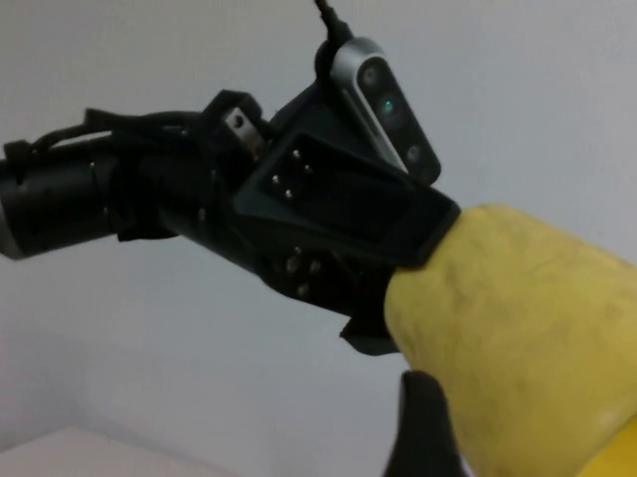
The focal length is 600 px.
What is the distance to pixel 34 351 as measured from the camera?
3.437 feet

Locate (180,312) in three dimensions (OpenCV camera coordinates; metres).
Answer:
(-0.208, 0.094, 0.924)

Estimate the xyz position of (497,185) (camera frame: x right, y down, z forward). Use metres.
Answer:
(0.202, -0.074, 0.679)

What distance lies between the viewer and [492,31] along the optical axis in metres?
0.64

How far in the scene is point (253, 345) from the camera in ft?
2.89

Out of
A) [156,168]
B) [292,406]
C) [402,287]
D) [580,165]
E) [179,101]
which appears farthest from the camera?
[292,406]

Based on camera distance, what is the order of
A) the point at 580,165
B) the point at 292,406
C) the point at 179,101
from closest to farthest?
the point at 580,165 < the point at 179,101 < the point at 292,406

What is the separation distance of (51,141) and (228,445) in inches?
28.01

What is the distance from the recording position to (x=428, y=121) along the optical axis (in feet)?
2.26

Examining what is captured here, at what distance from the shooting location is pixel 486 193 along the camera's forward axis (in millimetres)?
685

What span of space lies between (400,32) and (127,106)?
369 millimetres

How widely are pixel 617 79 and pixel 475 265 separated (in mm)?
532

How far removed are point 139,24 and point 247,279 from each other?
36.1 cm

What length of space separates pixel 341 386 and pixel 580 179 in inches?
15.60

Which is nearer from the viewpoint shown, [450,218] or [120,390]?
[450,218]

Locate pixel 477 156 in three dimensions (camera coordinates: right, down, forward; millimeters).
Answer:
(180, -107, 678)

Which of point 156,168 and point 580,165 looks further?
point 580,165

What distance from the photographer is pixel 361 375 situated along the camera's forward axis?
79.9 cm

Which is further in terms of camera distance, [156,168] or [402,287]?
[156,168]

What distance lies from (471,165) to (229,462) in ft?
1.96

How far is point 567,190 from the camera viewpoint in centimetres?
65.4

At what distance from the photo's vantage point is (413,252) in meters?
0.20

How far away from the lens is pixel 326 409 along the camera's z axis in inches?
33.03
